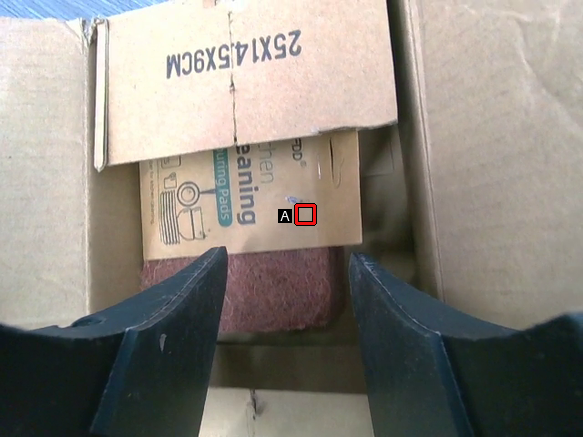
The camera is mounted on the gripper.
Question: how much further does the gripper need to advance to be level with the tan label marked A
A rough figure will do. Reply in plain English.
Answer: 26 mm forward.

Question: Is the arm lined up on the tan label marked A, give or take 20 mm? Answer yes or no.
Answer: yes

